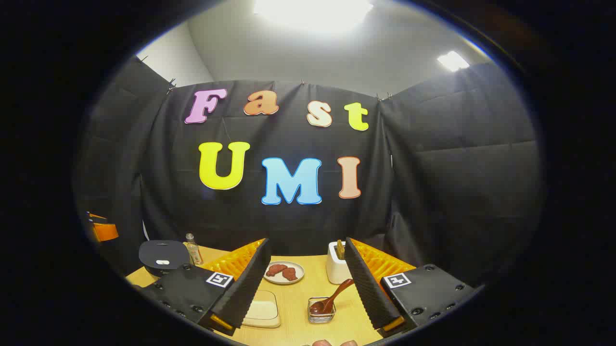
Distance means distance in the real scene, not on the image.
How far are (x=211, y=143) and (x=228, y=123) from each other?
0.589 feet

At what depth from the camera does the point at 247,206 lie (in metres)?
0.818

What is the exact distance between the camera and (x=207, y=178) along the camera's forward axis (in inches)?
29.58

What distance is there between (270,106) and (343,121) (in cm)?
53.7

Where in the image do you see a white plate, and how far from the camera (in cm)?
(280,281), 51.0 cm

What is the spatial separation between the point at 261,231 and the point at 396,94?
1.583 m

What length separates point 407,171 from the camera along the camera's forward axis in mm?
889

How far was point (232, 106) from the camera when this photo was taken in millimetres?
827

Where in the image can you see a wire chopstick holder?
[322,310]

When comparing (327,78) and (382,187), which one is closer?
(382,187)

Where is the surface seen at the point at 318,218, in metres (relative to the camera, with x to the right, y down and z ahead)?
(0.057, 0.292, 0.911)

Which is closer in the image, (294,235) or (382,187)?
(294,235)

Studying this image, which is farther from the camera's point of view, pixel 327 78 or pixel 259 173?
pixel 327 78

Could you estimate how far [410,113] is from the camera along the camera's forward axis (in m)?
0.878

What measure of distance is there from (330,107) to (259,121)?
0.546m

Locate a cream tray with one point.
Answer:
[262,310]

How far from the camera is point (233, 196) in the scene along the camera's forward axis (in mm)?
802

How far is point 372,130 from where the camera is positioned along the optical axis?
111.4 centimetres

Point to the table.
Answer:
[293, 298]

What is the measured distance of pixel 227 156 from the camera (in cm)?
80.1

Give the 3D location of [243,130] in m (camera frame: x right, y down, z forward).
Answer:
(-0.396, -0.313, 0.838)
